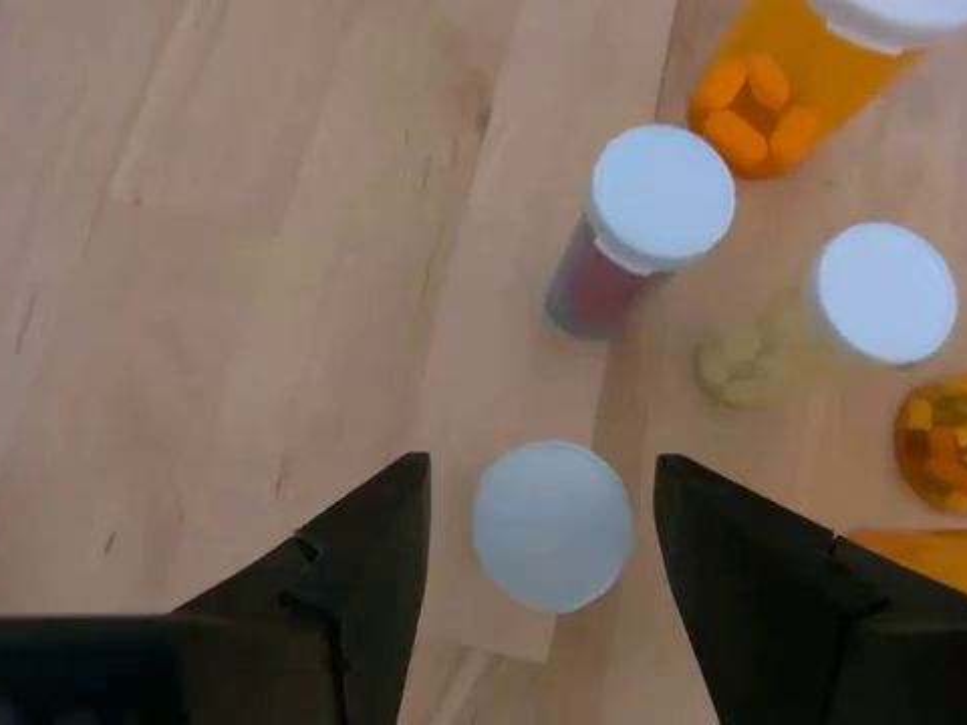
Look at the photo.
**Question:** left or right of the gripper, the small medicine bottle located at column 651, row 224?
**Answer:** My answer: right.

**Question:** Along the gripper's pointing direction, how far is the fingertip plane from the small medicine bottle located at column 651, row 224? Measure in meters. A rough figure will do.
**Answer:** 0.02 meters more.

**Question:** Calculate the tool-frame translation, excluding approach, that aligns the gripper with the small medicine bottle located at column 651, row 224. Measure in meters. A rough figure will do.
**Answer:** Shift 0.02 meters right and 0.04 meters up.

